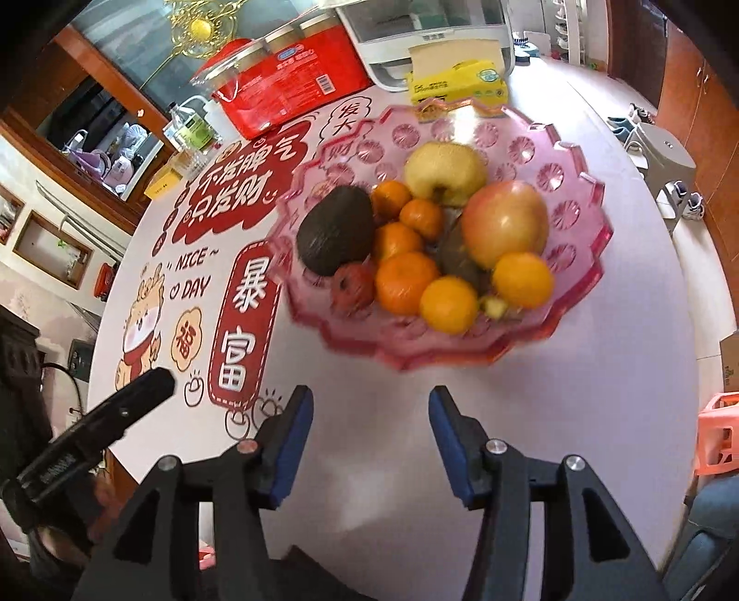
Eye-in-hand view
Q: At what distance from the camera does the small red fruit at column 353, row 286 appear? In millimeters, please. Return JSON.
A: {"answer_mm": 183}
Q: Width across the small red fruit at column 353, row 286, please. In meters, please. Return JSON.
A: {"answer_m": 0.029}
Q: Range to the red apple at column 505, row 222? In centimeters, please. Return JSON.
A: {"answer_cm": 14.8}
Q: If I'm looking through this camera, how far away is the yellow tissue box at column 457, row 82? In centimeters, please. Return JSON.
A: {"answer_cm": 25.5}
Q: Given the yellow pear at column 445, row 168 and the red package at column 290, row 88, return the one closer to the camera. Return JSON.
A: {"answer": "yellow pear"}
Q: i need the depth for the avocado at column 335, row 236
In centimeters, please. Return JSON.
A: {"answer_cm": 18.9}
